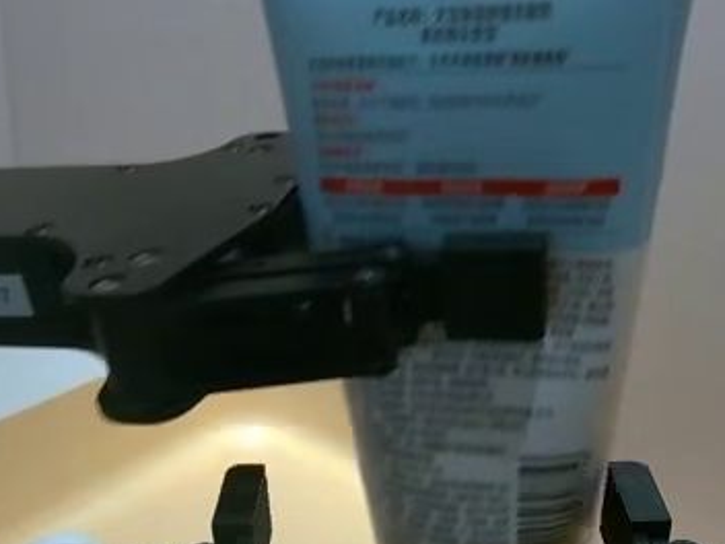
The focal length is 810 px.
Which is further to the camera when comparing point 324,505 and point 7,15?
point 7,15

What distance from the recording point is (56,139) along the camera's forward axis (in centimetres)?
71.4

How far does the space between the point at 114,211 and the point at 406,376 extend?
0.066 metres

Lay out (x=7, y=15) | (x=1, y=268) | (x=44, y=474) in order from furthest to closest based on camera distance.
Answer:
1. (x=7, y=15)
2. (x=44, y=474)
3. (x=1, y=268)

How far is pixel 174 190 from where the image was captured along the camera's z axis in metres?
0.170

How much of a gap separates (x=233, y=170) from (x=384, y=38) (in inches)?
2.37

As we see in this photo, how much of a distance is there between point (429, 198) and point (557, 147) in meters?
0.023

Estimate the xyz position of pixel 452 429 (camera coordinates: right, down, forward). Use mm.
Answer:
(18, 31, 157)

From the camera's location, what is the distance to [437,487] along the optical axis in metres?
0.164

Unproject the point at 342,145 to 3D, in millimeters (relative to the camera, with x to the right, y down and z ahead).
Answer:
(-3, -21, 139)

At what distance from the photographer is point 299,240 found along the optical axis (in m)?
0.159

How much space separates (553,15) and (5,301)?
11.7 centimetres

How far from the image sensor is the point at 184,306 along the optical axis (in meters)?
0.132

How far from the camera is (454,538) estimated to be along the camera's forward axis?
0.169 meters

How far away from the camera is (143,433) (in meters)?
0.523

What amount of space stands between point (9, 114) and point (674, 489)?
633mm

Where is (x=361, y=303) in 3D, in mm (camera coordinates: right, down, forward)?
(0, 5, 132)

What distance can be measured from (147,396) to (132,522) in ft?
1.257

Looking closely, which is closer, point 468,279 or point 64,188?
point 468,279

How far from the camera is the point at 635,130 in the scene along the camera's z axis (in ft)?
0.418

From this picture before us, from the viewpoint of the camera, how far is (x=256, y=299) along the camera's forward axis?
131 millimetres

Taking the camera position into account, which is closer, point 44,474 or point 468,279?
point 468,279

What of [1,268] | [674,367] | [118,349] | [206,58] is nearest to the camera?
[118,349]
